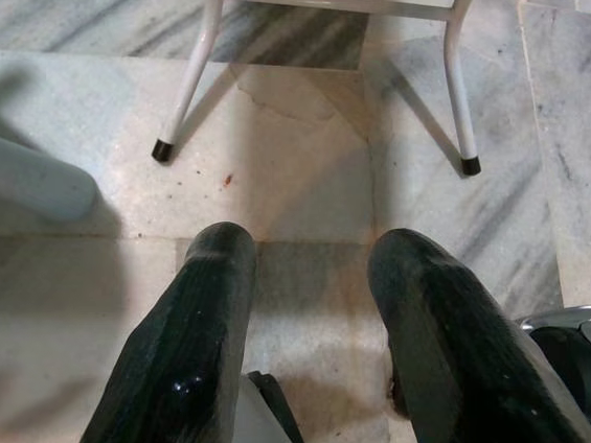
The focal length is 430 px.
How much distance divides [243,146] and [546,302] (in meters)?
0.558

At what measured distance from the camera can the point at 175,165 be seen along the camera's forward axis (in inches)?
25.60

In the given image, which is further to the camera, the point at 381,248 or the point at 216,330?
the point at 381,248

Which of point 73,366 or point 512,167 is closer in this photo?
point 73,366

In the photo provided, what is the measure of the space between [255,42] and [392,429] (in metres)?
0.651

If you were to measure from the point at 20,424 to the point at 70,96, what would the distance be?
1.584 ft

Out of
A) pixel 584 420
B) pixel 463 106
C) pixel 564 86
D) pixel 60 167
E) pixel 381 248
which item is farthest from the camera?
pixel 564 86

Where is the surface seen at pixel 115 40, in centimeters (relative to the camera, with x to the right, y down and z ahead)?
(-29.5, -29.7, 67.1)

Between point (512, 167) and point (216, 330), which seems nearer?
point (216, 330)

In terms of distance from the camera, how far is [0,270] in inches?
23.40

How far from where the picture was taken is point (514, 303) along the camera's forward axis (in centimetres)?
69.7

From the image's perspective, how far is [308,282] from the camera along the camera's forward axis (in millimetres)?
651

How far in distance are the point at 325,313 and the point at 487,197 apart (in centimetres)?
33.7

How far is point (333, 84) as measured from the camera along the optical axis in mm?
706

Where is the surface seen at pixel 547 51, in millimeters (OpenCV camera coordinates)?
(465, -314, 780)

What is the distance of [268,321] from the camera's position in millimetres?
632

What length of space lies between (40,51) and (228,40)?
301 mm

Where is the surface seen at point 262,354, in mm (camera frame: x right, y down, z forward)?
(-50, 196, 624)

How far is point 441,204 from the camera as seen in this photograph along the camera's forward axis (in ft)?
2.297

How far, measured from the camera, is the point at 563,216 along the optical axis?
2.398ft

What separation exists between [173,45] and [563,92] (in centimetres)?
69.8

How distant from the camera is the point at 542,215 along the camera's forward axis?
72.5 centimetres

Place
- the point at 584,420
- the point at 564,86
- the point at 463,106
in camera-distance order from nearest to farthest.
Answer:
the point at 584,420
the point at 463,106
the point at 564,86
